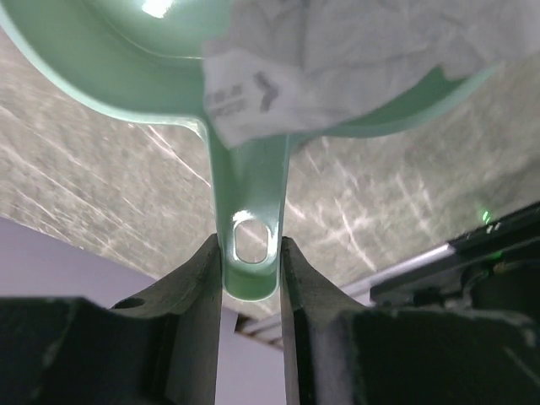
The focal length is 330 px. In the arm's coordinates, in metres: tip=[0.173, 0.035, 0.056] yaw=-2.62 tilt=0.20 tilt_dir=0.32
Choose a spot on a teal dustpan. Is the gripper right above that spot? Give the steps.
Teal dustpan: at (124, 56)
Going straight down, the gripper lands at: (255, 243)
Offset right in the image: about -0.058 m
Offset up in the image: about 0.066 m
Image right, in the arm's axes = (cos(yaw), sin(yaw)) = (cos(-2.62), sin(-2.62)) = (-0.867, -0.498)
Image up, in the arm's axes = (-sin(yaw), cos(yaw)) = (0.498, -0.867)
Move = offset right * image right + offset up * image up = -0.058 * (-0.867, -0.498) + 0.066 * (0.498, -0.867) = (0.083, -0.028) m
Target = tip + move = (0.173, 0.035) + (0.083, -0.028) = (0.256, 0.007) m
Length of the move = sqrt(0.083^2 + (-0.028)^2) = 0.088 m
Lined up (within 0.02 m)? 0.088 >= 0.02, so no
